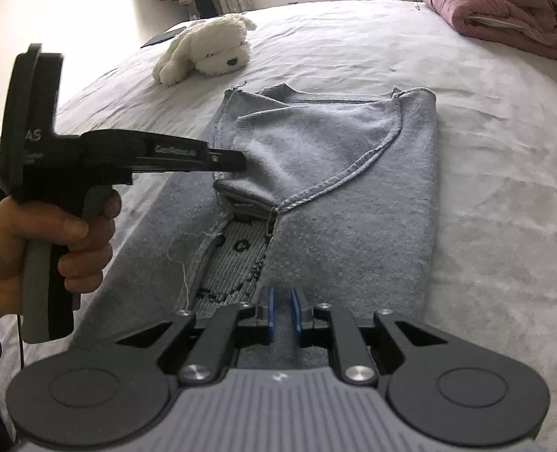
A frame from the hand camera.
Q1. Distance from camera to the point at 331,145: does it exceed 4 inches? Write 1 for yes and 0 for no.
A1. 1

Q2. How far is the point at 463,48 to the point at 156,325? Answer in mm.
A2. 679 millimeters

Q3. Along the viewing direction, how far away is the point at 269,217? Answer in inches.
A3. 8.0 inches

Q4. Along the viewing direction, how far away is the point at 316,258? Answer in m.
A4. 0.172 meters

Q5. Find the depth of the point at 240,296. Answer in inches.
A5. 6.9 inches

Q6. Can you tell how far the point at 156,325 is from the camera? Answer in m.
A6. 0.078 meters

